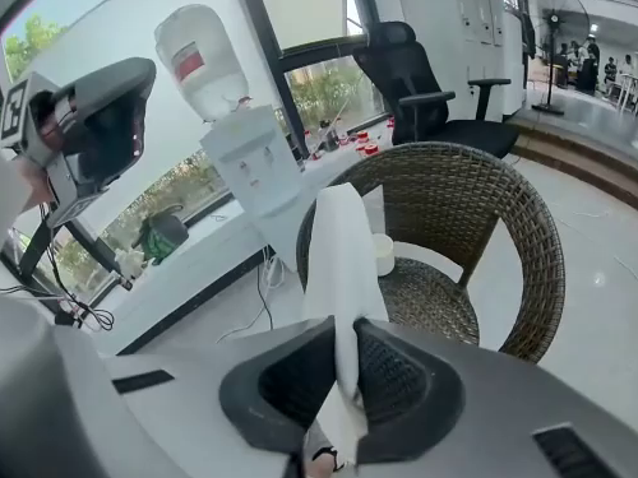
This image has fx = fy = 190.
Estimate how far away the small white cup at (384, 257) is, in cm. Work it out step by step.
True span ~ 10.7 cm
Opposite edges: (382, 234), (387, 273)
Span in pixels = sqrt((387 - 382)**2 + (273 - 234)**2) = 39 px
Distance from the camera = focal length * true span / span in pixels = 190 * 10.7 / 39 = 52.1 cm
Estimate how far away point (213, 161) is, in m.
0.633
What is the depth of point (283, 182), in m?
0.833
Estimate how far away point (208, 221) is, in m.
1.094
